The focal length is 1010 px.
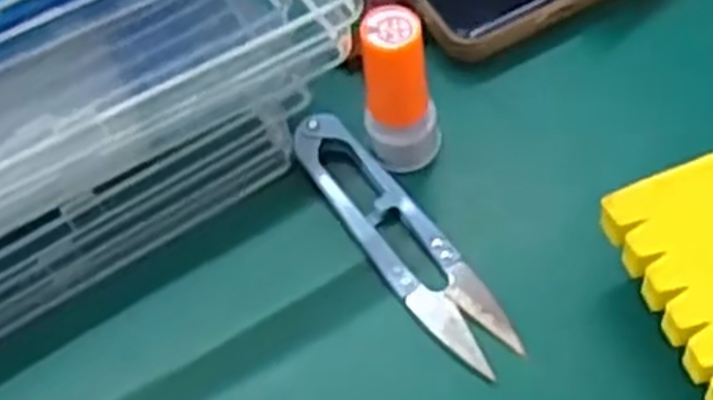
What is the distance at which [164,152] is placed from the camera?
0.304 meters

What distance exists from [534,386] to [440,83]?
0.112 metres

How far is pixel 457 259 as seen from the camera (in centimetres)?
30.7

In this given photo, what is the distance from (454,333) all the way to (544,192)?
0.217ft

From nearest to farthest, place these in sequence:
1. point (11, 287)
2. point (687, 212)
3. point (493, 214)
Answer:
point (687, 212) < point (11, 287) < point (493, 214)

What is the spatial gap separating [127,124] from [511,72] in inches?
5.21

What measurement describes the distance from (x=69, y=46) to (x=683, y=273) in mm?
178

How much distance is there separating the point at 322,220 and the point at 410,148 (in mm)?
36

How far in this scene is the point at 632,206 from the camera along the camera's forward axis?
0.897ft

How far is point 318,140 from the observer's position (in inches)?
12.91

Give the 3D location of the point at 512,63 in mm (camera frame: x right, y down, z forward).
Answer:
(55, -48, 349)

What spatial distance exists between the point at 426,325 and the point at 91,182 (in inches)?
4.12

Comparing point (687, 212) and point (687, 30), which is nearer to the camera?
point (687, 212)

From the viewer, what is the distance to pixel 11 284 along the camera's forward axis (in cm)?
29.7

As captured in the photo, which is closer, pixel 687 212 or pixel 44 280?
pixel 687 212

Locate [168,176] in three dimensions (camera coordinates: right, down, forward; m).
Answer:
(-0.056, -0.007, 0.308)

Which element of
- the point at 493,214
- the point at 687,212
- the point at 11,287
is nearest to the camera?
the point at 687,212

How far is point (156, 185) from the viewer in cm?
30.7

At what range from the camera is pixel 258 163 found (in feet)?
1.067

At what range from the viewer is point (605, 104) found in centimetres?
34.5

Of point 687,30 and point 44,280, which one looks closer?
point 44,280

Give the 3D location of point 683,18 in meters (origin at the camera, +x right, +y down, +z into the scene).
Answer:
(0.117, -0.065, 0.353)

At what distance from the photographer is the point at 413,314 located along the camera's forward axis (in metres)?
0.301
